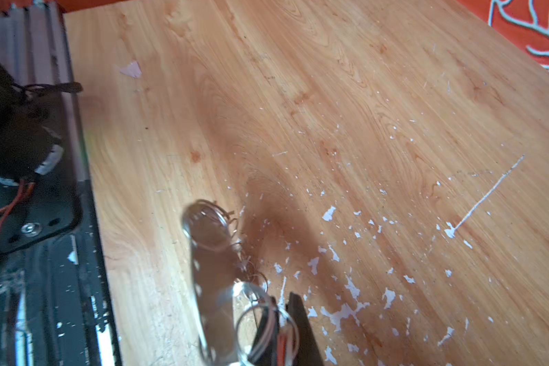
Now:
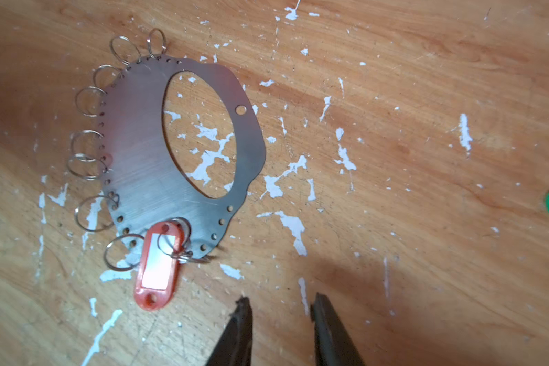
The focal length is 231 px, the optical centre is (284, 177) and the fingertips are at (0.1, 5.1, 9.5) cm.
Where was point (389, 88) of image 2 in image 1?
[505, 360]
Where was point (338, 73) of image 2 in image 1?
[467, 312]
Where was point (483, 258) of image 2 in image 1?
out of view
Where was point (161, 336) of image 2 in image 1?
out of view
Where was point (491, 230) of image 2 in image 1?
out of view
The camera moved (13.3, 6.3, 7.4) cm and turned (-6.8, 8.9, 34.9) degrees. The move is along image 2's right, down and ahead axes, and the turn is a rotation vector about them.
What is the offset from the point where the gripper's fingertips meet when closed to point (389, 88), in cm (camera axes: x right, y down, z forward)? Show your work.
Same point in image 1: (505, 360)
Lens distortion: small, but non-square pixels can throw off triangulation
Estimated depth ≈ 18.7 cm
Right of the camera ≈ 8.5 cm
Down from the camera ≈ -6.7 cm
From the fingertips = (right, down, depth) - fingertips = (8.5, -6.7, 18.7) - (0.1, 5.1, 9.5) = (8.4, -11.8, 9.2) cm
Between the fingers? no
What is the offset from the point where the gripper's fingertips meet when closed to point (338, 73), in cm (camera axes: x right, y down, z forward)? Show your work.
Same point in image 1: (467, 312)
Lens distortion: small
Corrected for the turn = (467, 312) rotated by (6.8, -8.9, -34.9) degrees = (441, 168)
Shift in x = 441 - 338 = 103 px
Pixels from centre = 441 - 284 = 157 px
Depth = (focal length · move right - pixels from centre · move ahead) / shift = (231 · 13.3 - 157 · 7.4) / 103 = (3072.3 - 1161.8) / 103 = 1910.5 / 103 = 18.5 cm
Right of the camera ≈ 4.3 cm
Down from the camera ≈ -7.8 cm
From the fingertips = (right, down, depth) - fingertips = (4.3, -7.8, 18.5) - (0.1, 5.1, 9.5) = (4.2, -12.9, 9.0) cm
Between the fingers? no
